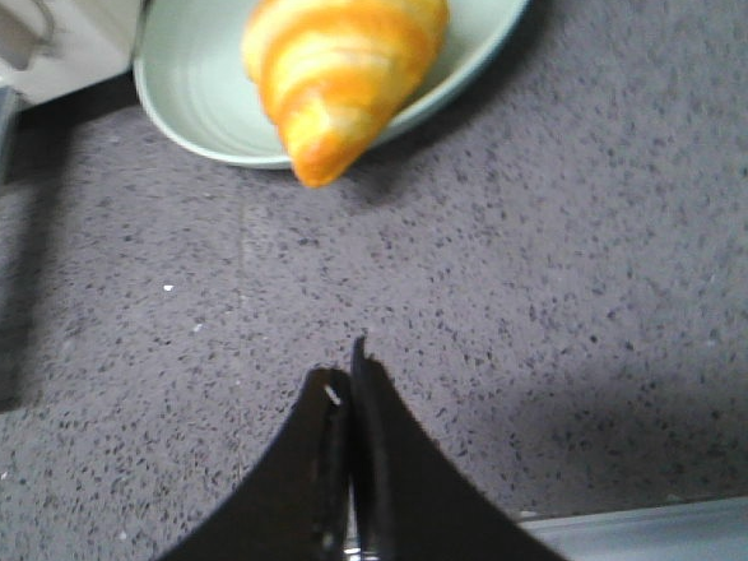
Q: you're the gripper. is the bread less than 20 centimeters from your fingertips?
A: yep
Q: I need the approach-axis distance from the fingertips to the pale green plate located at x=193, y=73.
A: 23.0 centimeters
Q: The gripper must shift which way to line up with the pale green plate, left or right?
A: left
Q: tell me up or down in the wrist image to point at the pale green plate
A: up
